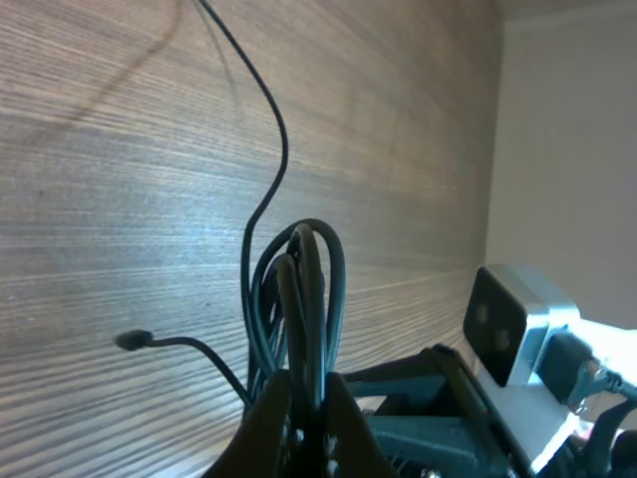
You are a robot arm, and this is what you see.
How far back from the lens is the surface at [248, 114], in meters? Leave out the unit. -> 0.328
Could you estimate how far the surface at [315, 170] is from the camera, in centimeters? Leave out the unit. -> 40.3
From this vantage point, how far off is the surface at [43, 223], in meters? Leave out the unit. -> 0.217
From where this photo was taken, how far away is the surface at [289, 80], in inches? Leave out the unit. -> 14.2
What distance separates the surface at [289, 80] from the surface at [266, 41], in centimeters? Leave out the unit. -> 3.7
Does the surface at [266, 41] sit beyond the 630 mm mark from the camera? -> no
